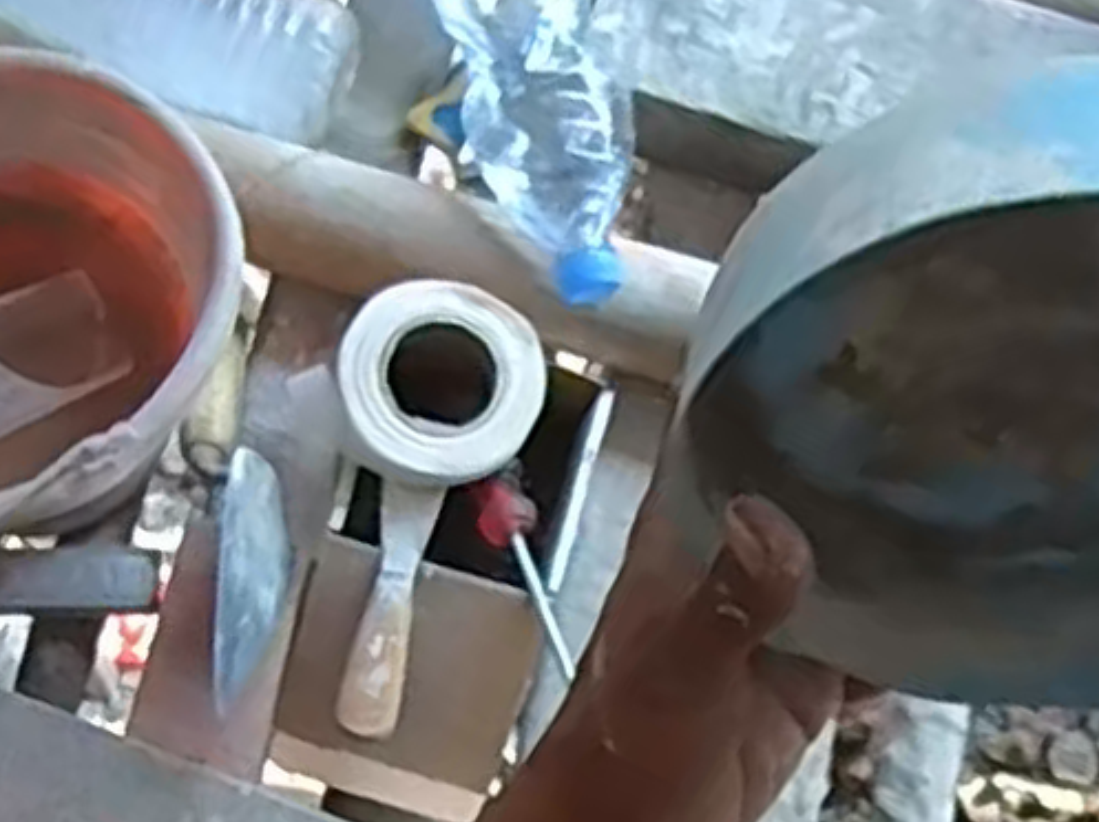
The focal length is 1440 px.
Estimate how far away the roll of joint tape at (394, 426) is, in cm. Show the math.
Opposite edges: (336, 387), (548, 387)
True size ≈ 11.1 cm
Size in the image = 548 − 336 = 212 px
Depth = focal length × true size ÷ size in the image = 1440 × 11.1 ÷ 212 = 75.4 cm
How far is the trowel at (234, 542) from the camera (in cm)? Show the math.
Opposite edges: (239, 326), (222, 710)
True size ≈ 19.8 cm
Size in the image = √((239 − 222)² + (710 − 326)²) = 384 px
Depth = focal length × true size ÷ size in the image = 1440 × 19.8 ÷ 384 = 74.2 cm
